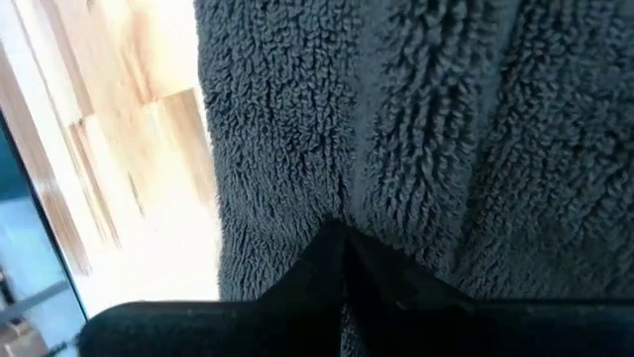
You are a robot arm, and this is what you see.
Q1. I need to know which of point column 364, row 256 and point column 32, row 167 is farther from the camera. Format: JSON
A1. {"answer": "point column 32, row 167"}

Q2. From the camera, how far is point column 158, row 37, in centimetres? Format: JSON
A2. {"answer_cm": 13.3}

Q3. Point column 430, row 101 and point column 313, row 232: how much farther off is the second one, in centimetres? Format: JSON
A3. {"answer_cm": 2.7}

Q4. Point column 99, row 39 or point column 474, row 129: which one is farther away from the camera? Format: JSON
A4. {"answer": "point column 99, row 39"}

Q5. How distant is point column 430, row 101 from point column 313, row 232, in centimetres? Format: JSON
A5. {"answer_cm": 5.6}

